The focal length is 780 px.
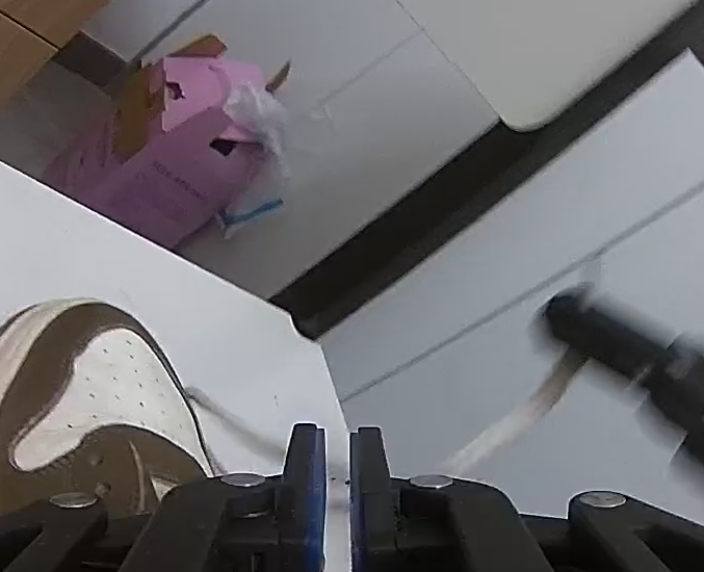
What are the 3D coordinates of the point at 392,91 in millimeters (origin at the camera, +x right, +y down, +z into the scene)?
(46, -219, 861)

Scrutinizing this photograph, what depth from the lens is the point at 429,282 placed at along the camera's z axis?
0.750m

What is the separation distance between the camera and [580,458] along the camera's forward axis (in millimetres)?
611

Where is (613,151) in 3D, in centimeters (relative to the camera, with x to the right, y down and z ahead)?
(23.8, -12.1, 67.8)

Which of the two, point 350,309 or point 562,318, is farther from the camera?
point 350,309

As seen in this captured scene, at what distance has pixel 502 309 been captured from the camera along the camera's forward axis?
2.287 ft

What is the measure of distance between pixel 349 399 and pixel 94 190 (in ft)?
1.291

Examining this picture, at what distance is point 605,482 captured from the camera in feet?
1.941

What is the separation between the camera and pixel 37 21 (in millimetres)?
632

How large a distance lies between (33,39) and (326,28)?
42.4 centimetres

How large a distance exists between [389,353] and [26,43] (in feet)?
1.481

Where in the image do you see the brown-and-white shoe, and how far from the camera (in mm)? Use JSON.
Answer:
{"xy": [75, 407], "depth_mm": 228}

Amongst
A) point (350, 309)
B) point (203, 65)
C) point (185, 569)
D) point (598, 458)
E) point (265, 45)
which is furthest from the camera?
point (265, 45)

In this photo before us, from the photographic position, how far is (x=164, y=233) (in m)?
0.933

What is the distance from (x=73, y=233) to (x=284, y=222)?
1.755 feet

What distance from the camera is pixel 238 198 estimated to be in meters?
0.899

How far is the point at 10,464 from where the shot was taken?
0.210 meters

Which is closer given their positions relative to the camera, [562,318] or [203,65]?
[562,318]
